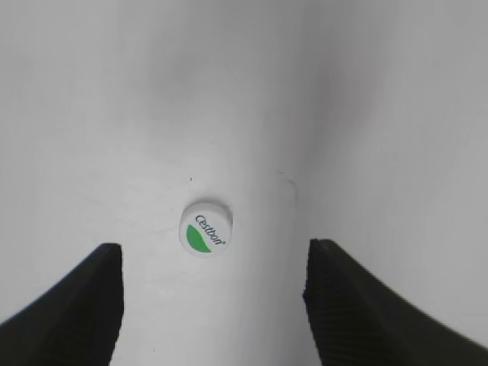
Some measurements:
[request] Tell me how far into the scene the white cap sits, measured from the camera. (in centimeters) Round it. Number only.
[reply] 23
